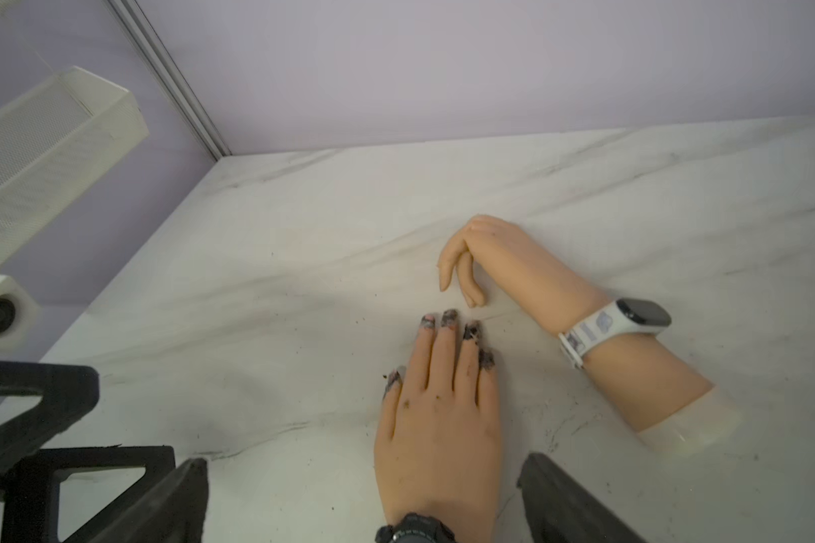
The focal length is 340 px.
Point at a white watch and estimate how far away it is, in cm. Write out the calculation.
Pixel: (614, 327)
Opposite edges: (563, 349), (660, 305)
Size in the image = √((660 - 563)² + (349 - 305)²) = 107 px
Actual size ≈ 6.1 cm
Distance from the camera = focal length × actual size / size in the image = 340 × 6.1 / 107 = 19.4 cm
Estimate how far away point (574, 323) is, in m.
0.21
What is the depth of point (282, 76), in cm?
54.8
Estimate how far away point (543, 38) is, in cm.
37.0
